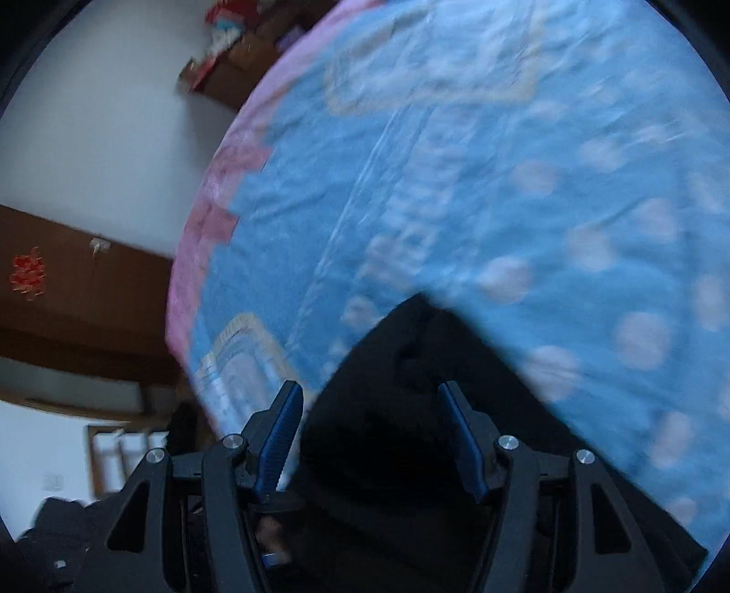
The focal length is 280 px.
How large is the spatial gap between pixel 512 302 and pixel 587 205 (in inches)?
3.12

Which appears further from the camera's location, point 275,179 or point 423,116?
point 275,179

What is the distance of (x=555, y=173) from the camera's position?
0.132 m

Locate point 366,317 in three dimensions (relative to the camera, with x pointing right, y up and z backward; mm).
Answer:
(-1, -3, -199)

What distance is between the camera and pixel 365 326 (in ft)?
0.652

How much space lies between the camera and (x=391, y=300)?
0.190m

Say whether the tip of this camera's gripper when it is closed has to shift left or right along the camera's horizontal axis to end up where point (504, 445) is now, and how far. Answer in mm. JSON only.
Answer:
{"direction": "right", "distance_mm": 40}

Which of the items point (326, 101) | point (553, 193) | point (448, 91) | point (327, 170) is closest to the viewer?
point (553, 193)

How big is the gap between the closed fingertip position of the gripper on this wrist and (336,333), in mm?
91

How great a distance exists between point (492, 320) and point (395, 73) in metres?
0.302

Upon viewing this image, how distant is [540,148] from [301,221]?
22.9 cm

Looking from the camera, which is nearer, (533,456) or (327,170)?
(533,456)

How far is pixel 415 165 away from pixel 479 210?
0.235 ft

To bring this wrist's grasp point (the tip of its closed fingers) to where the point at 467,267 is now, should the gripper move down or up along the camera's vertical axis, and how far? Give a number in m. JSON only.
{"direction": "up", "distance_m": 0.065}

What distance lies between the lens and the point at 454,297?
16.2 centimetres

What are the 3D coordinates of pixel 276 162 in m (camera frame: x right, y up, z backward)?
(-0.130, 0.213, -0.339)

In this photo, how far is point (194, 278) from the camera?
441 millimetres

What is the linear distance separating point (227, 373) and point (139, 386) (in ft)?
6.818

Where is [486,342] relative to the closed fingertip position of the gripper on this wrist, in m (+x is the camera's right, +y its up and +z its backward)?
(0.064, 0.021, -0.015)

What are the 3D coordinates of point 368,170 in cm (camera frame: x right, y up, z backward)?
(0.0, 12.9, -22.9)

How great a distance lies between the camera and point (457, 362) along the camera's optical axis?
0.136 metres

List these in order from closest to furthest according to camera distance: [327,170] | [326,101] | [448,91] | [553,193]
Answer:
[553,193] → [448,91] → [327,170] → [326,101]

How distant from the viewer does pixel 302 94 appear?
0.341 meters

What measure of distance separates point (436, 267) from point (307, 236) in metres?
0.142

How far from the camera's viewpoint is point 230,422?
0.980 feet

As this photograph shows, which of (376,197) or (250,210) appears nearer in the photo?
(376,197)

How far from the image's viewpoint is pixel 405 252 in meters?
0.190
